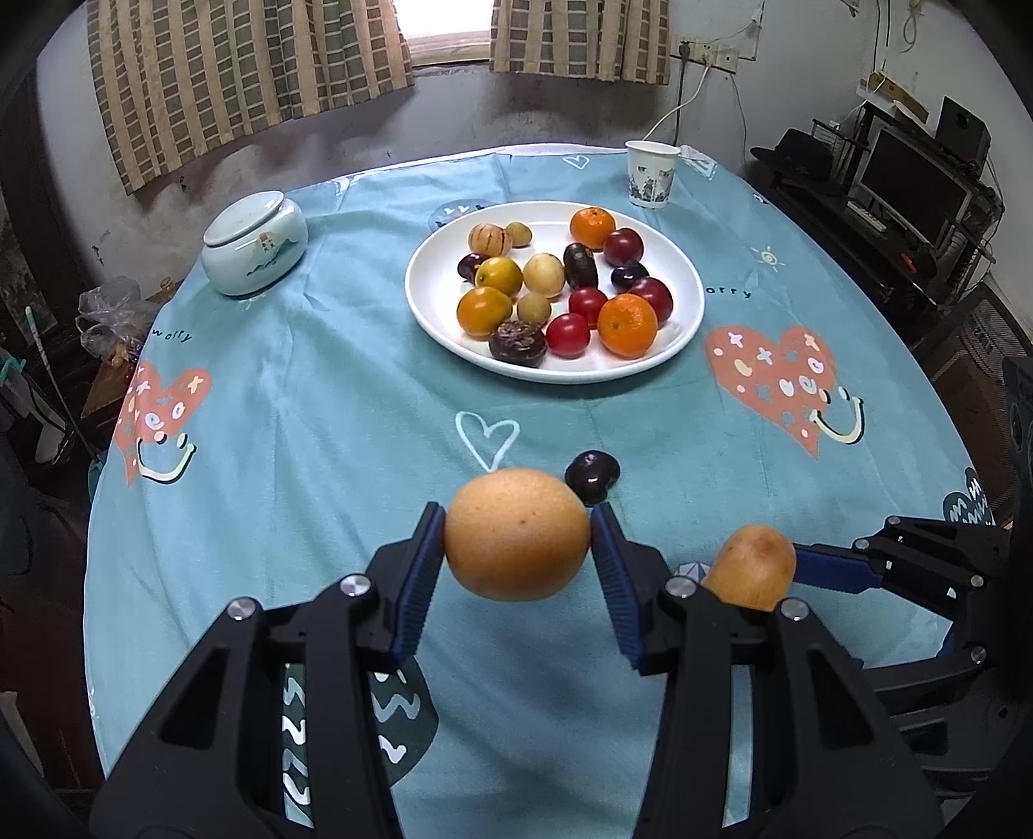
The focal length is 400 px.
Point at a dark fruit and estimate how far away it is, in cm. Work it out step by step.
Location: (593, 473)
Opposite edges: (575, 457), (608, 490)
Size in the image = √((608 - 575)² + (490 - 457)²) = 47 px
Actual size ≈ 2.7 cm
Distance from the camera = focal length · actual size / size in the image = 400 · 2.7 / 47 = 23.0 cm
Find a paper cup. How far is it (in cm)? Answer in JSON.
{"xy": [651, 161], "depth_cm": 39.6}
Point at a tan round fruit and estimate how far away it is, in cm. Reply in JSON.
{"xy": [518, 534], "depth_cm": 10.5}
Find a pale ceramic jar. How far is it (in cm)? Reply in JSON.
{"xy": [256, 240], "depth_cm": 32.1}
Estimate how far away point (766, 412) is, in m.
0.268
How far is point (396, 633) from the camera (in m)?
0.068
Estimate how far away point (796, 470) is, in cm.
24.1
